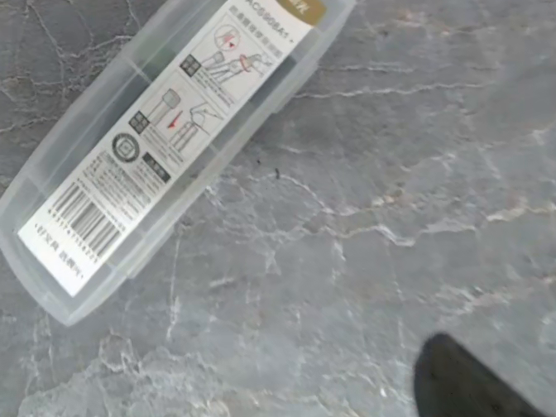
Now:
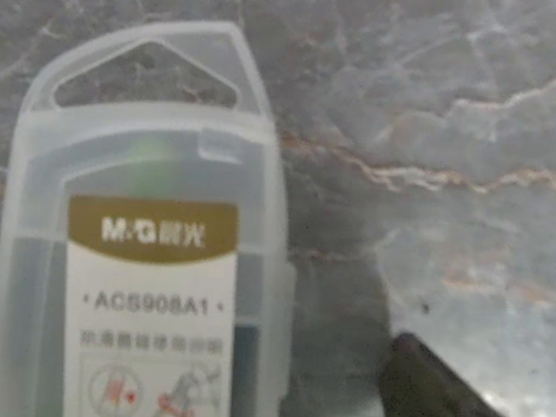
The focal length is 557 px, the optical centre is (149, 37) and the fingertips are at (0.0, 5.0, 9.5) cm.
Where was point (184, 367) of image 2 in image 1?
[260, 51]
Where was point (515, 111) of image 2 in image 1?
out of view
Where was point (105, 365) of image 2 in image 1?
[231, 25]
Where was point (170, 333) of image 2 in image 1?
[265, 34]
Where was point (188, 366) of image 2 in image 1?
[261, 52]
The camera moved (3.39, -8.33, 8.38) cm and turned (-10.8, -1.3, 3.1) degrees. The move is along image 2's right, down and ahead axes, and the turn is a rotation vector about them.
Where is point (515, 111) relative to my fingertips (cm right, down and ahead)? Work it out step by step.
In image 1: out of view, so can't triangulate
Depth ≈ 9.2 cm
Right of the camera = (x − centre x) × depth / focal length = (515 − 149) × 9.2 / 557 = 6.0 cm
Down from the camera = (y − centre y) × depth / focal length = (111 − 37) × 9.2 / 557 = 1.2 cm
Offset = (right, down, depth) − fingertips = (6.0, 1.2, 9.2) − (0.0, 5.0, 9.5) = (6.0, -3.8, -0.3) cm
Would closing now pinch that exact spot? no
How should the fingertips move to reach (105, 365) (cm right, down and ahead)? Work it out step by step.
In image 1: (231, 25)
Lens distortion: small
Corrected for the turn = (231, 25) rotated by (10.8, 1.3, -3.1) degrees = (242, -87)
Disparity in y = -87 − 365 = -452 px
Pixels from centre = -87 − 37 = -124 px
Depth = (focal length × move down − pixels from centre × move ahead) / disparity = (557 × (-8.33) − (-124) × 8.38) / (-452) = (-4639.81 − (-1039.12)) / (-452) = -3600.69 / (-452) = 8.0 cm
Right of the camera ≈ -0.6 cm
Down from the camera ≈ 4.4 cm
Offset = (right, down, depth) − fingertips = (-0.6, 4.4, 8.0) − (0.0, 5.0, 9.5) = (-0.6, -0.6, -1.5) cm
Would closing now pinch that exact spot? maybe
